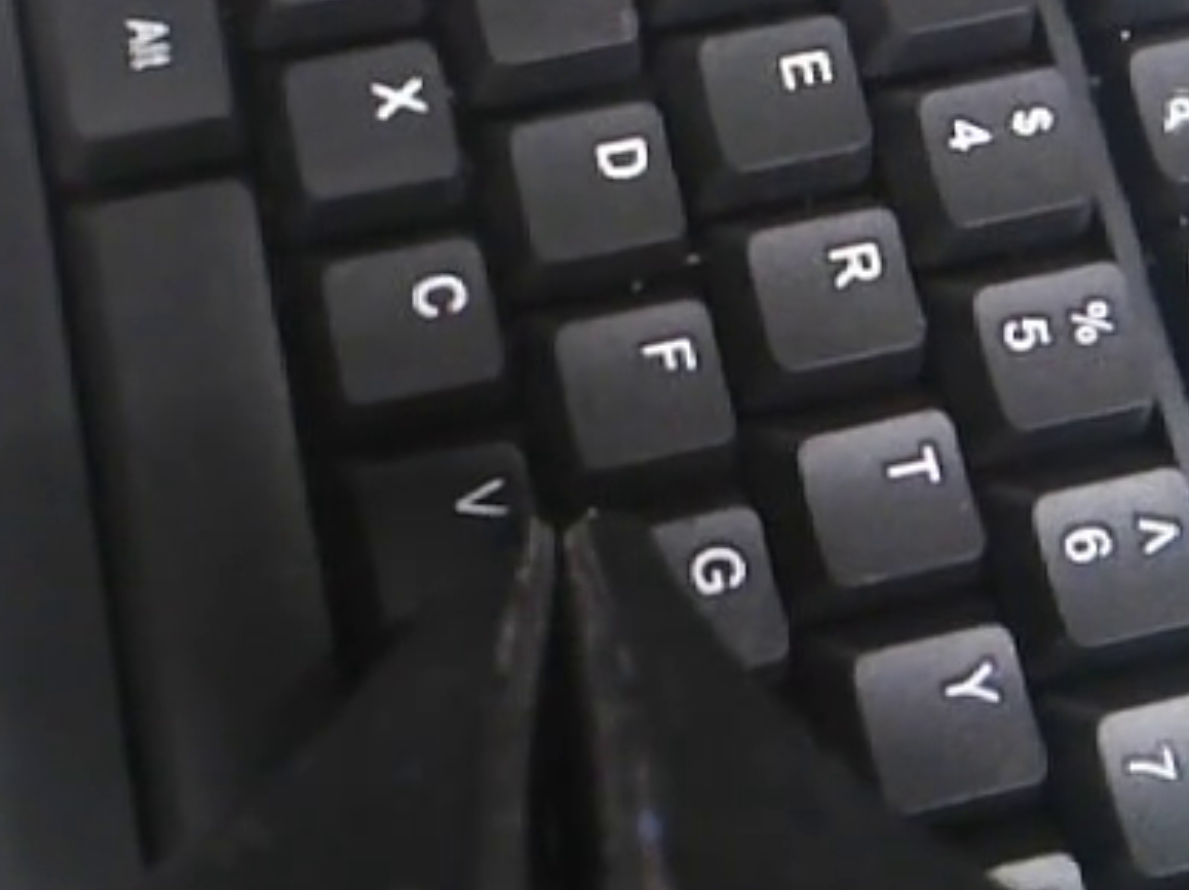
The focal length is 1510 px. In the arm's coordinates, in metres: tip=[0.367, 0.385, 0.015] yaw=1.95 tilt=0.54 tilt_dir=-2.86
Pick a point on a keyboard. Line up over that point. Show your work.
Keyboard: at (787, 93)
Going straight down, the gripper lands at: (546, 696)
Gap right in the picture ≈ 0.022 m
Gap up in the picture ≈ 0.055 m
Picture right, in the arm's axes = (cos(yaw), sin(yaw)) = (cos(1.95), sin(1.95)) = (-0.370, 0.929)
Picture up, in the arm's axes = (-sin(yaw), cos(yaw)) = (-0.929, -0.370)
Move = gap right * picture right + gap up * picture up = 0.022 * (-0.370, 0.929) + 0.055 * (-0.929, -0.370) = (-0.059, 0.000) m
New position = tip + move = (0.367, 0.385) + (-0.059, 0.000) = (0.308, 0.385) m
Length of the move = sqrt((-0.059)^2 + 0.000^2) = 0.059 m
Lined up already (within 0.02 m)? 0.059 >= 0.02, so no
